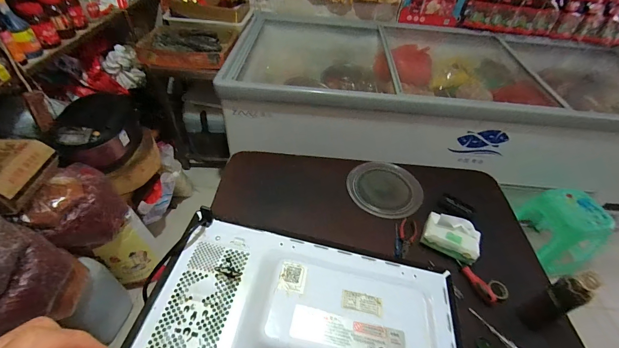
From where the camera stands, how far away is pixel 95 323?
1.104 metres

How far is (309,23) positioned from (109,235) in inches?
71.52

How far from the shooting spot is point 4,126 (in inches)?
51.43

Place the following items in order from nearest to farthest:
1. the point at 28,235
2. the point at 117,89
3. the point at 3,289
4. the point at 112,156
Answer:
the point at 3,289, the point at 28,235, the point at 112,156, the point at 117,89

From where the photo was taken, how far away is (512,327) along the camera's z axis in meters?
0.676

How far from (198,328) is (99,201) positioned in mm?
963

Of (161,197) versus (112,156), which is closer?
(112,156)

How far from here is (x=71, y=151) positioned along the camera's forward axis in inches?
46.66

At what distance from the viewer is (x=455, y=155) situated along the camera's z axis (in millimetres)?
1528

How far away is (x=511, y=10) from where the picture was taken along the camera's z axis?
198.2 cm

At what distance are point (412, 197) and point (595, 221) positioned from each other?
1.142 m

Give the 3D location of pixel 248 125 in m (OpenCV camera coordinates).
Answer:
(-0.313, -0.246, 1.511)

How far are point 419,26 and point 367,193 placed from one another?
1672mm

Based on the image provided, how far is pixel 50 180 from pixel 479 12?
2.511 metres

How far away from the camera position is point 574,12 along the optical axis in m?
1.958

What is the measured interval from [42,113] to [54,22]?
17.73 inches

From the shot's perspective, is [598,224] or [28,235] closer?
[28,235]

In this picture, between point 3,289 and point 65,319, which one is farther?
point 65,319

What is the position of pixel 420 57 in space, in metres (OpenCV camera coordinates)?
(0.692, -0.727, 1.845)

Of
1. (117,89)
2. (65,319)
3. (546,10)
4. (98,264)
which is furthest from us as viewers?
(546,10)

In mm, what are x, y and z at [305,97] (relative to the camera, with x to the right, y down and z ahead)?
(-22, -383, 1487)

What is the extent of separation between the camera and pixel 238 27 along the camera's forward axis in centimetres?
174.4

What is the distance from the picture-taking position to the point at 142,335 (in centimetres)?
36.2
